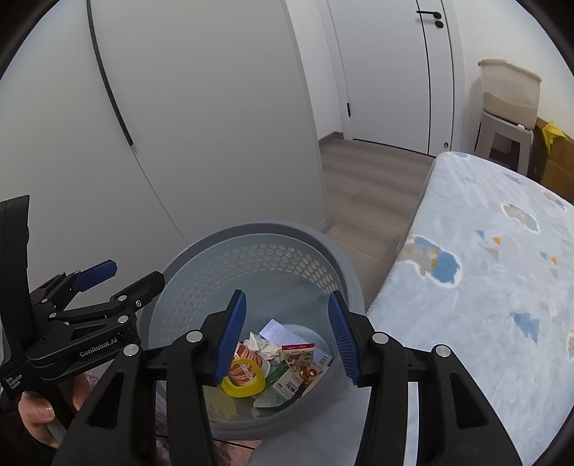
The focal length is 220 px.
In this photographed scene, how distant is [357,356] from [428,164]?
4.937 feet

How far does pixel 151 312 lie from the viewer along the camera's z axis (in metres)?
0.236

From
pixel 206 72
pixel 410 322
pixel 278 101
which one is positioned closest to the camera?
pixel 410 322

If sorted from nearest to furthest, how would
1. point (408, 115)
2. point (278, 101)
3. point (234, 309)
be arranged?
point (234, 309) → point (278, 101) → point (408, 115)

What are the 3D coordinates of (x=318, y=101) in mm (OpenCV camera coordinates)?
(223, -989, 1340)

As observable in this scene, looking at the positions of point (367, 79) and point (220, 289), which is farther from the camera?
point (367, 79)

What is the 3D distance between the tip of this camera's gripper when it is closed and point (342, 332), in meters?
0.046

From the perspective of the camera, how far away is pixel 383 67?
99.2 cm

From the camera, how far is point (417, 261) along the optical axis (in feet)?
0.697

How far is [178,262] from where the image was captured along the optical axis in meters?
0.283

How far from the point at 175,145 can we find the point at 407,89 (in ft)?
4.557

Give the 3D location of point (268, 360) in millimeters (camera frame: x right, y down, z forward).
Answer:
(-35, 221, 359)

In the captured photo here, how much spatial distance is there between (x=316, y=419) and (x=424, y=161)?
1.544 m

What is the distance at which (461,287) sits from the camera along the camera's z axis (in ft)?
0.568

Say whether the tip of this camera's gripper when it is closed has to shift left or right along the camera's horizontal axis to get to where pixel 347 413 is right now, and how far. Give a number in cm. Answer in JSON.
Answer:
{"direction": "right", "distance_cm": 4.6}

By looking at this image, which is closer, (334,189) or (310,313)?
(310,313)

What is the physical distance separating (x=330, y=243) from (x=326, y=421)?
176 mm

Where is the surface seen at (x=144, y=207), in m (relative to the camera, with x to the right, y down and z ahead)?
(-0.298, -0.069, 0.388)

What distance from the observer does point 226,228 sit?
0.300 meters

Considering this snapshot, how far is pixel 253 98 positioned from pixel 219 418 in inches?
23.83

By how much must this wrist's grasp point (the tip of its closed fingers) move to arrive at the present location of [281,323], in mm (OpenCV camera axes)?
(-14, 138, 309)

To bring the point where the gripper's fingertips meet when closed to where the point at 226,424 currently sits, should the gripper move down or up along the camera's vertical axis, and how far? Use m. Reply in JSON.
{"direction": "down", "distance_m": 0.108}

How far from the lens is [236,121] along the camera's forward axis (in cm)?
46.3

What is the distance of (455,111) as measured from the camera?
0.856 meters

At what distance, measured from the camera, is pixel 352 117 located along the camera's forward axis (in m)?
1.441

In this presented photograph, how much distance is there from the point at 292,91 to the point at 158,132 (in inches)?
15.44

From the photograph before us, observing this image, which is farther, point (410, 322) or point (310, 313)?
point (310, 313)
